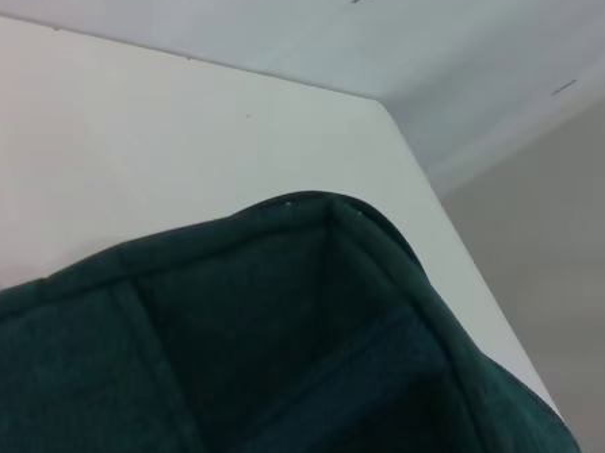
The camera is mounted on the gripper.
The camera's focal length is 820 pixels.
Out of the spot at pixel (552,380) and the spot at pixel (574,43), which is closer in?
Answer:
the spot at pixel (574,43)
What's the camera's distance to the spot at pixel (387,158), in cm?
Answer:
86 cm
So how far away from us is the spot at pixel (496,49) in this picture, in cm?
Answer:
92 cm
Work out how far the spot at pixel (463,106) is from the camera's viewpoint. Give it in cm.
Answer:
109 cm
